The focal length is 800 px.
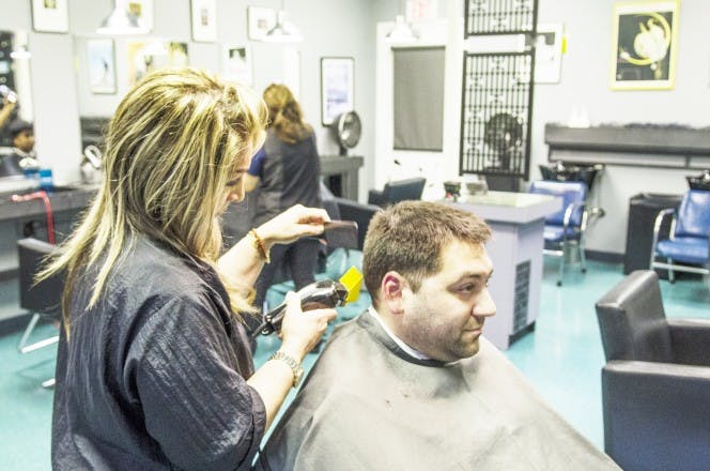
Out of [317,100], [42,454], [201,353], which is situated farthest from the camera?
[317,100]

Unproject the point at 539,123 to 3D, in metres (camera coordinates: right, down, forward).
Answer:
(1.51, -0.91, 6.67)

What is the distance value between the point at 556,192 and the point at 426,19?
86.0 inches

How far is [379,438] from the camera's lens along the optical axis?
134 cm

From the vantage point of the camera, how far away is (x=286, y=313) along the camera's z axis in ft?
4.33

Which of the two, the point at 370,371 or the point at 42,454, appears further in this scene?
the point at 42,454

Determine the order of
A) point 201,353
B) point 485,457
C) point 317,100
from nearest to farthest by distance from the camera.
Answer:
1. point 201,353
2. point 485,457
3. point 317,100

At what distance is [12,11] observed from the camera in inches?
176

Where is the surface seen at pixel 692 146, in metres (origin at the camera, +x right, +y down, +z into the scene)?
(2.39, -0.63, 5.82)

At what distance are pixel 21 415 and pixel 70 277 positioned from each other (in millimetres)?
2476

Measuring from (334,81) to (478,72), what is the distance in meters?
2.80

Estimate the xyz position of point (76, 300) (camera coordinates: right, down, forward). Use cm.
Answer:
(-40, 9, 112)

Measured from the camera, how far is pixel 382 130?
7734 mm

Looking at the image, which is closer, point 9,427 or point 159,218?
point 159,218

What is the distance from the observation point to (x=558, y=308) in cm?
509

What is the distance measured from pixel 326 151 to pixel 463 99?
10.0 feet

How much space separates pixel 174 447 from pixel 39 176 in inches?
160

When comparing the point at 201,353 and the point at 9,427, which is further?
the point at 9,427

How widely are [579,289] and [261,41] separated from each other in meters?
3.03

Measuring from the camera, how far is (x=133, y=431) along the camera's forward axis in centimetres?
106

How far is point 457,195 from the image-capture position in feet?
13.6

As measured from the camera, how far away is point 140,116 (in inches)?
41.8

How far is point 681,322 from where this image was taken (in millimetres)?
2659
